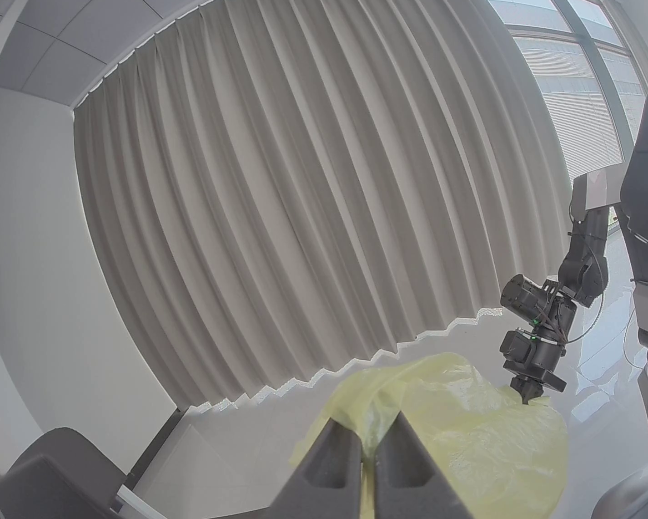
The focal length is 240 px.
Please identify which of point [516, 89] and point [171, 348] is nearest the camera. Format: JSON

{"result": "point [516, 89]"}

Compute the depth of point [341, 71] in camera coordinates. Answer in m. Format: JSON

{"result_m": 1.19}

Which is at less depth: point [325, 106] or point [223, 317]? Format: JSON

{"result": "point [325, 106]"}

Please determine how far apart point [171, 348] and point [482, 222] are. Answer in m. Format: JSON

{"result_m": 2.33}

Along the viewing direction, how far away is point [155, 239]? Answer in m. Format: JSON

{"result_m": 1.44}

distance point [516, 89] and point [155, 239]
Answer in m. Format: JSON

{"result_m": 2.59}

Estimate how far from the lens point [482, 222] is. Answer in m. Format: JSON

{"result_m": 1.21}

